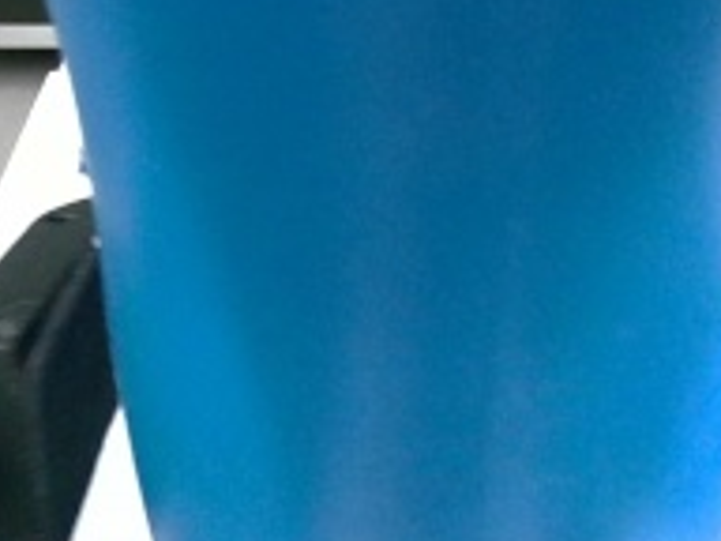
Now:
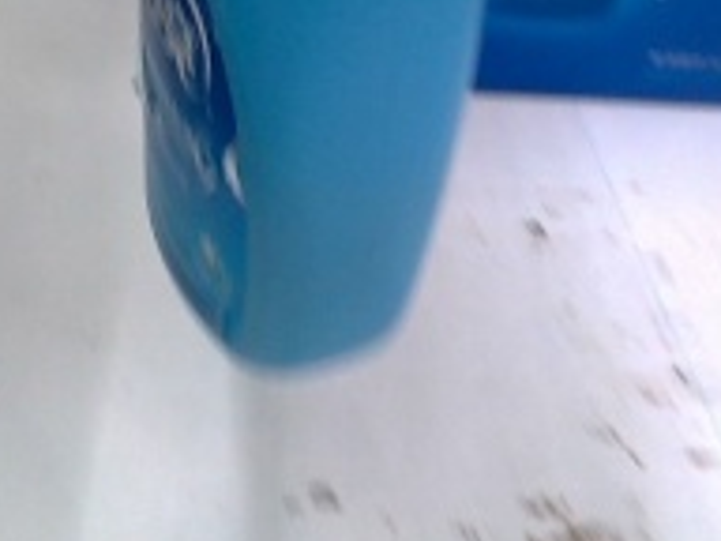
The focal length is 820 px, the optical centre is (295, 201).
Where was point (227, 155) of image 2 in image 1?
moved
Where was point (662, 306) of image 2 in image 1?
out of view
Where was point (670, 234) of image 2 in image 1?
out of view
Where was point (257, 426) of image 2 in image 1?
out of view
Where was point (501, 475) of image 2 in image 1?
out of view
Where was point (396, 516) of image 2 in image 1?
out of view
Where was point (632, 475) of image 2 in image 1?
out of view
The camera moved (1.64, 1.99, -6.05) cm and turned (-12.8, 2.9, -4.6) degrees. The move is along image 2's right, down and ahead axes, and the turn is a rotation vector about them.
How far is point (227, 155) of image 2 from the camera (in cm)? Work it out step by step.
Same point in image 1: it moved, so can't triangulate
Depth ≈ 11.9 cm
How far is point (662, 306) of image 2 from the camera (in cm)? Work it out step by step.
Same point in image 1: out of view, so can't triangulate
Depth ≈ 30.8 cm
